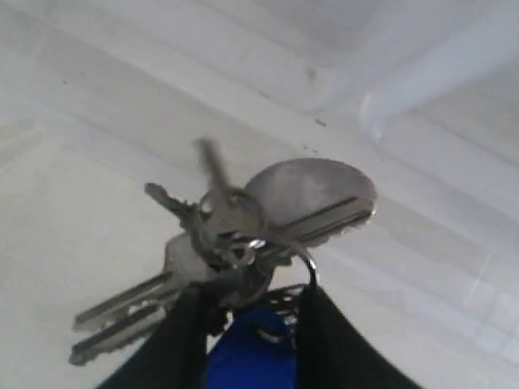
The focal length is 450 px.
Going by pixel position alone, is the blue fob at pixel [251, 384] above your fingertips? no
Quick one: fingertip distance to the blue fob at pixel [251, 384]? 1.9 centimeters
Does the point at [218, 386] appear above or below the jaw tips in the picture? below
